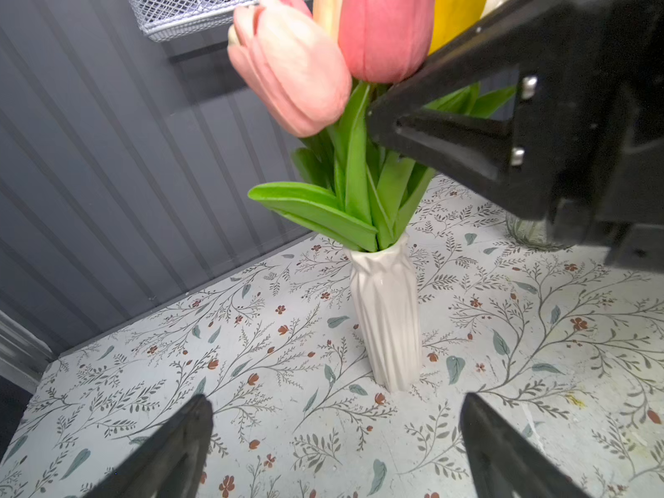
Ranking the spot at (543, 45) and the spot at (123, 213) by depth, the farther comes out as the spot at (123, 213).
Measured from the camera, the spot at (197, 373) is 15.3 inches away.
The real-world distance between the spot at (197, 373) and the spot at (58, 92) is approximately 15.7 inches.
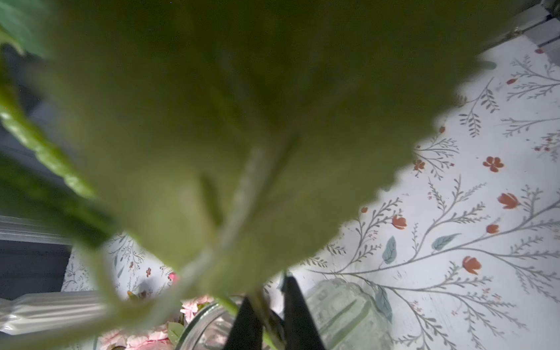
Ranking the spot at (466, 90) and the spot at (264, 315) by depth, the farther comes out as the spot at (466, 90).
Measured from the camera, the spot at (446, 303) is 9.6 inches away.
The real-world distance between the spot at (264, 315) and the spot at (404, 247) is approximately 9.2 inches.
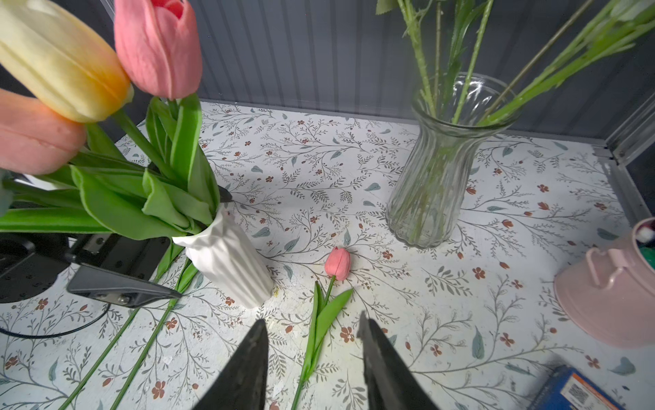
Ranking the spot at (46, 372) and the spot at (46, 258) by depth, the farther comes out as the spot at (46, 372).
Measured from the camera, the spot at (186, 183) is 7.0 inches away.
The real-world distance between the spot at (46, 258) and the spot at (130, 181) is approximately 7.3 inches.
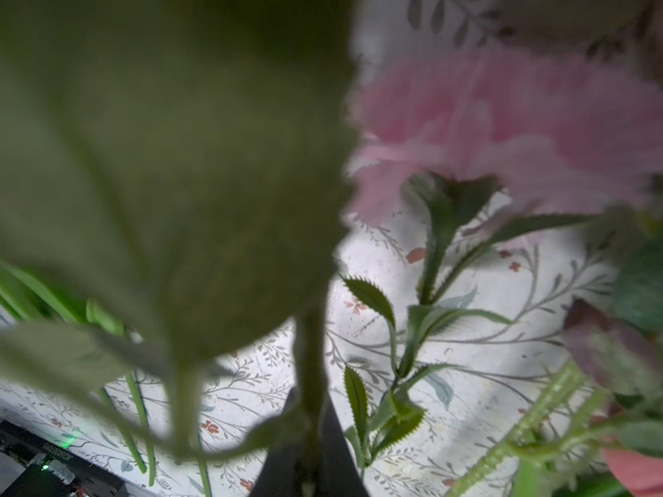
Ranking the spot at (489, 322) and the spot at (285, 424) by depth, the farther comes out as the spot at (489, 322).
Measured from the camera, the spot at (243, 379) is 7.3 inches away.
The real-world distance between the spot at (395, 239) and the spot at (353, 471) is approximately 3.1 inches.
